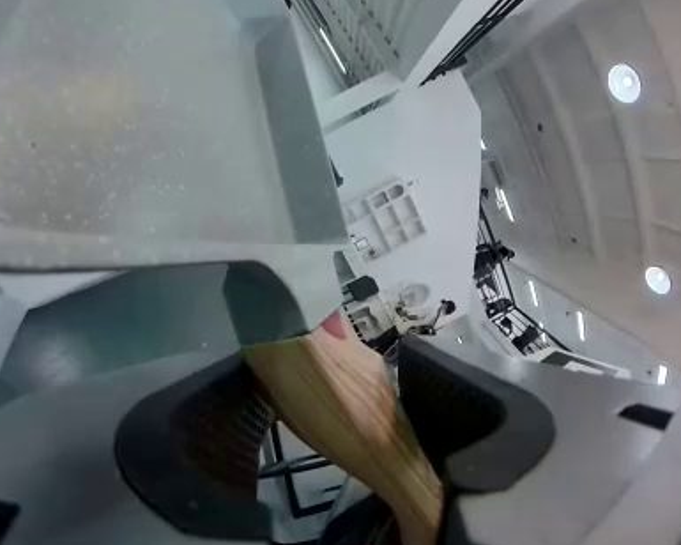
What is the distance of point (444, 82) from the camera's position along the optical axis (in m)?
3.376

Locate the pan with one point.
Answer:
[110,99]

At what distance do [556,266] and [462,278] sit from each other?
5.036 m

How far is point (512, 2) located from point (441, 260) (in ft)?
12.271

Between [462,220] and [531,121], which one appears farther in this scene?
[531,121]

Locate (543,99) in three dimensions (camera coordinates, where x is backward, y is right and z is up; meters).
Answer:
(-4.186, 4.547, 3.505)

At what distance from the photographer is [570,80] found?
3.284 metres

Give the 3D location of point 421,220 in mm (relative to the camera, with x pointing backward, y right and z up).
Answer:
(-4054, 1290, 794)

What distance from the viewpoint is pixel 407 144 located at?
3674mm

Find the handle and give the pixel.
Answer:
(336,409)

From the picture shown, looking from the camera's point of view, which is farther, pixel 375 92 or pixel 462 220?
pixel 462 220

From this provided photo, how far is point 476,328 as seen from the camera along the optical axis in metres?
6.096

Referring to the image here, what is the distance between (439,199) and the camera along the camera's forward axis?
13.073 feet

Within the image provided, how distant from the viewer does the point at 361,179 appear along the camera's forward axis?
3.816 metres

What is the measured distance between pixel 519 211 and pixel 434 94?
5974mm

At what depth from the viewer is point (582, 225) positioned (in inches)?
206.24

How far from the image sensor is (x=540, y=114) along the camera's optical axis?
14.882 feet

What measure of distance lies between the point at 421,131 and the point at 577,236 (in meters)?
5.429

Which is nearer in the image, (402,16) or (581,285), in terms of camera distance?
(402,16)
